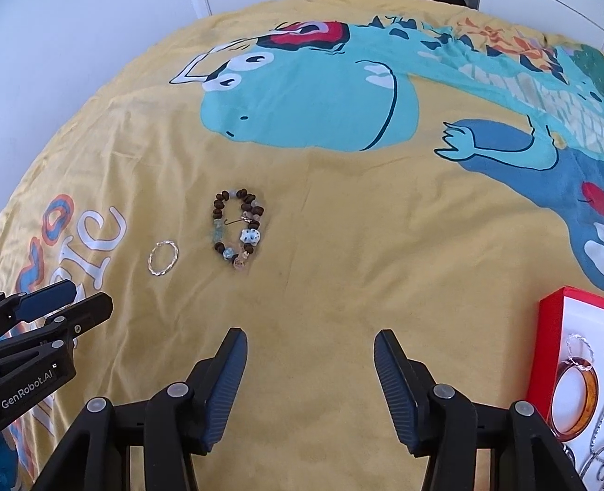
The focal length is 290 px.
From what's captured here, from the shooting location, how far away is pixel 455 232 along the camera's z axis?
228 millimetres

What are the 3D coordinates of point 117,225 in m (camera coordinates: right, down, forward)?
(-0.215, -0.026, 0.286)

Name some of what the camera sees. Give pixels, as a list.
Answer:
- white wall (24, 36)
- amber bangle (575, 398)
- twisted silver ring bracelet (163, 259)
- red jewelry box (551, 364)
- brown-and-blue beaded bracelet (238, 228)

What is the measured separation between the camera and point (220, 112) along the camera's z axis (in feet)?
1.188

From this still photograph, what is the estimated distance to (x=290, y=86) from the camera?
0.373 m

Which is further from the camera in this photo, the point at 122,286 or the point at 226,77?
the point at 226,77

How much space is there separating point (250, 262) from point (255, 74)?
1.112 feet

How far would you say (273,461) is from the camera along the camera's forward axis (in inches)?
6.47

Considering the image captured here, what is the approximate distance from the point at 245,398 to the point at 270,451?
0.149 ft

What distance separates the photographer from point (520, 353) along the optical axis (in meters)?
0.168

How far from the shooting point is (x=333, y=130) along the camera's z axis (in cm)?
31.0

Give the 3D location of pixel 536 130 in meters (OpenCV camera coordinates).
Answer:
(0.324, -0.168, 0.279)

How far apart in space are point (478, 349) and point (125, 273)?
0.331 metres

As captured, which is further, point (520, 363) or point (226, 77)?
point (226, 77)

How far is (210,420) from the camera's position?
2.62 inches

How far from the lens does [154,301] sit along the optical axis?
9.45 inches

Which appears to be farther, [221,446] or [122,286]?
[122,286]

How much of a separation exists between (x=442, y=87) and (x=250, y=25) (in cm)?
56.1
